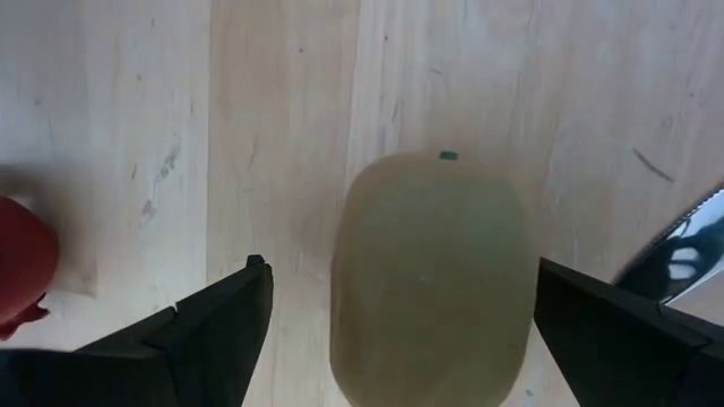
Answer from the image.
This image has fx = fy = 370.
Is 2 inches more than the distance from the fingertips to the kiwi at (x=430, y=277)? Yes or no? yes
